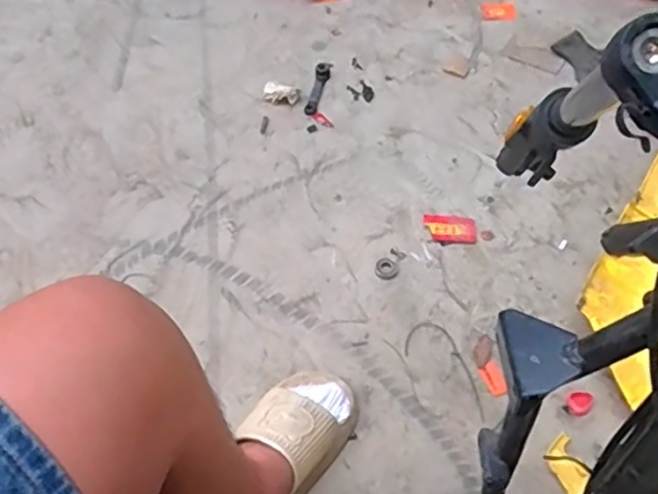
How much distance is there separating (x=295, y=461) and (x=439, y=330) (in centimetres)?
30.3

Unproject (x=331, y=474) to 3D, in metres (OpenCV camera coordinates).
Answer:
(0.003, 0.291, 0.829)

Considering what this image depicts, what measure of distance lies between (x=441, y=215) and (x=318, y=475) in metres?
0.468

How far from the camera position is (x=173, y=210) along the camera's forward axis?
42.66 inches

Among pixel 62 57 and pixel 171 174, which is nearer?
pixel 171 174

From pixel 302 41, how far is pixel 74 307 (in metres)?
1.111

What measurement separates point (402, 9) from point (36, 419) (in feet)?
4.288

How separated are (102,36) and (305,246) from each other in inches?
28.37

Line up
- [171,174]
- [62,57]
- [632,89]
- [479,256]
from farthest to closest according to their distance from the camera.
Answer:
1. [62,57]
2. [171,174]
3. [479,256]
4. [632,89]

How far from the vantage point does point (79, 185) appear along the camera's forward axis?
110.0 cm

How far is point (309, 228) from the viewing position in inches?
41.57

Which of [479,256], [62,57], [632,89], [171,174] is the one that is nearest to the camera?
[632,89]

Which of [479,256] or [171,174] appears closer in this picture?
[479,256]

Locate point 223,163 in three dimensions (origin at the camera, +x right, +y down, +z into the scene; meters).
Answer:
(-0.188, -0.150, 1.155)

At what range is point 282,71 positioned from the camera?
1.294 m

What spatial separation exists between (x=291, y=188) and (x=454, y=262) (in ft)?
1.001

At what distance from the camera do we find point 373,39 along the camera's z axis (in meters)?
1.367

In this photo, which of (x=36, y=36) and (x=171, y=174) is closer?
(x=171, y=174)

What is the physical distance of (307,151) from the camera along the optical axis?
46.18 inches

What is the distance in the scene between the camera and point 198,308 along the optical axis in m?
0.969

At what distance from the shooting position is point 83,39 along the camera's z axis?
136.2cm

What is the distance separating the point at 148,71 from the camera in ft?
4.297

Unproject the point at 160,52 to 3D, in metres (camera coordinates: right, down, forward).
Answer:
(-0.357, -0.412, 1.371)
